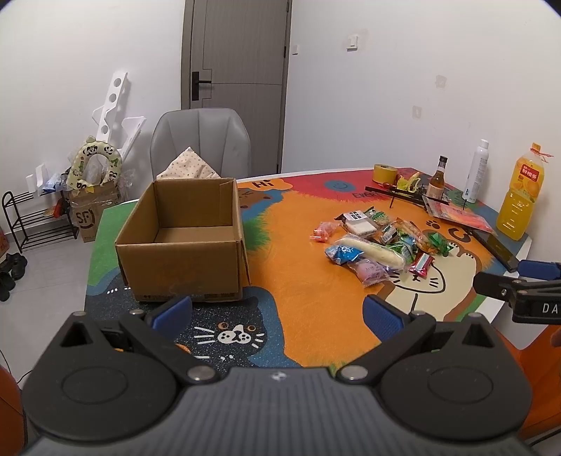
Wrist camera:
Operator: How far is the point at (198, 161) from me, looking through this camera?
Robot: 113.3 cm
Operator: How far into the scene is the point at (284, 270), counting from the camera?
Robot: 40.8 cm
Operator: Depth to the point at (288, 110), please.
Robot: 205.2 cm
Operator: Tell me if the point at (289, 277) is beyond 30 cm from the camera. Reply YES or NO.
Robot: YES
